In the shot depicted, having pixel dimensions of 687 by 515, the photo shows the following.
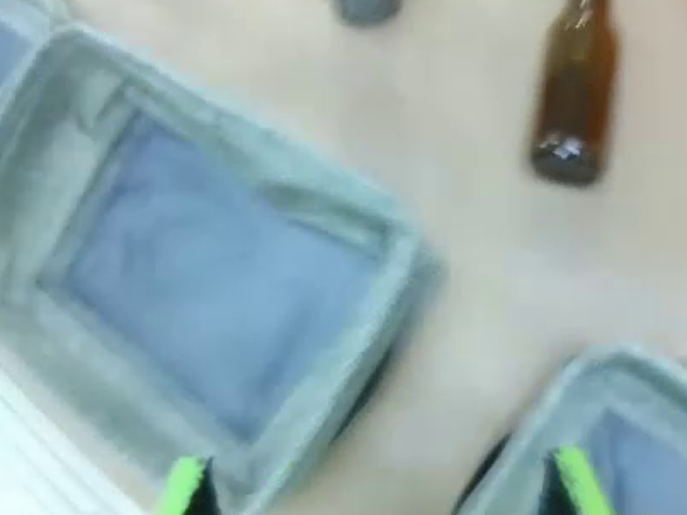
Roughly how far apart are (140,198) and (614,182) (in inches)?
13.95

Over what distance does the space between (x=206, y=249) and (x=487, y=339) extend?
21.0 centimetres

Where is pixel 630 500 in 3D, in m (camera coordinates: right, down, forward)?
(0.187, 0.158, 0.346)

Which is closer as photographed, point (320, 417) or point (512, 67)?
point (320, 417)

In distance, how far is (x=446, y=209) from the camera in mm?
418

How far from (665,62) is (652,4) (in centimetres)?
5.7

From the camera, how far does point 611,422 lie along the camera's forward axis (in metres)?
0.359

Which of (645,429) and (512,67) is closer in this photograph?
(645,429)

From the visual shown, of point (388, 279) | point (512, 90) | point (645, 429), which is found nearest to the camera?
point (388, 279)

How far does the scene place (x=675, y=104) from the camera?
1.321 feet

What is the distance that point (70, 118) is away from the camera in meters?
0.427

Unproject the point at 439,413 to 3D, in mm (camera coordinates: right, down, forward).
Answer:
(63, 103, 390)

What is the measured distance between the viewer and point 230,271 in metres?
0.434

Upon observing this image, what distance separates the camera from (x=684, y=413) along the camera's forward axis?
0.344 metres

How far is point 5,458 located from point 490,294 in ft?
1.852

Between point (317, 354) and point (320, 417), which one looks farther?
point (317, 354)

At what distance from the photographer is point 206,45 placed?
485 mm

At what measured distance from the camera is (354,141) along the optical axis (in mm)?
441

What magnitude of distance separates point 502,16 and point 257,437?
0.365 meters

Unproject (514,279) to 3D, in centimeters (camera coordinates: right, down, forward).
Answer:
(11.5, 1.4, 39.9)

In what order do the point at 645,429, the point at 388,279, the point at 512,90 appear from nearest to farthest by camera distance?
1. the point at 388,279
2. the point at 645,429
3. the point at 512,90

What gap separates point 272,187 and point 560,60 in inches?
8.35

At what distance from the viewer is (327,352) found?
15.97 inches
